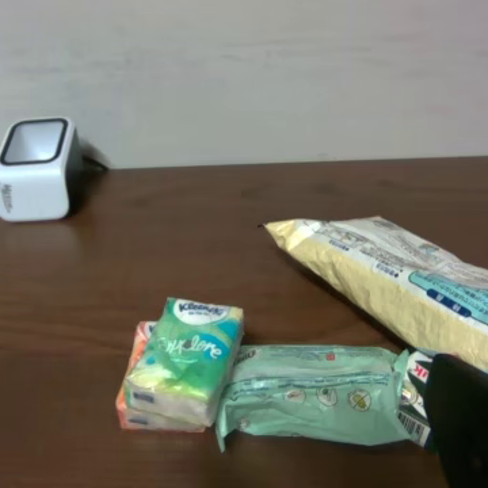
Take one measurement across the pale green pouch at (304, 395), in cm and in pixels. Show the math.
Real size ≈ 9.5 cm
Edge pixels: (223, 398), (400, 393)
Size in the image = √((400 − 223)² + (398 − 393)²) = 177 px
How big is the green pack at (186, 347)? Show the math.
Real size ≈ 7.0 cm
Edge pixels: (165, 415), (201, 304)
Size in the image = √((201 − 165)² + (415 − 304)²) = 117 px
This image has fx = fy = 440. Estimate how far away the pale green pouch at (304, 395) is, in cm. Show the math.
Depth = focal length × real size ÷ size in the image = 440 × 9.5 ÷ 177 = 23.6 cm
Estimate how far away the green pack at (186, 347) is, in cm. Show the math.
Depth = focal length × real size ÷ size in the image = 440 × 7.0 ÷ 117 = 26.3 cm
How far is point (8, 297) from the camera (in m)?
0.40
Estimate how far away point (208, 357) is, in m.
0.25
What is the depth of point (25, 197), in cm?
49.4
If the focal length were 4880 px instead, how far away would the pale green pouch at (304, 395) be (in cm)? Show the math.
Depth = focal length × real size ÷ size in the image = 4880 × 9.5 ÷ 177 = 261.9 cm
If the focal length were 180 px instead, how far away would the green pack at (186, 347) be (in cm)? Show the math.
Depth = focal length × real size ÷ size in the image = 180 × 7.0 ÷ 117 = 10.8 cm
